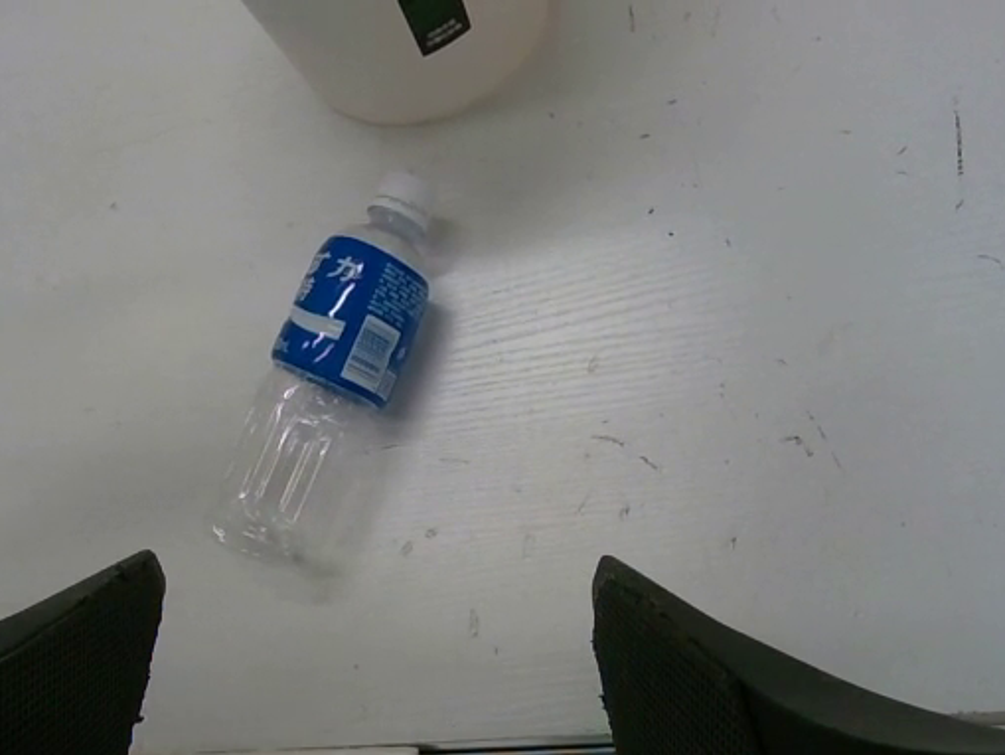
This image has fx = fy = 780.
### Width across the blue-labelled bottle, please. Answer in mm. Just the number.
61

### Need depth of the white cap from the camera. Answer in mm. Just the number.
389

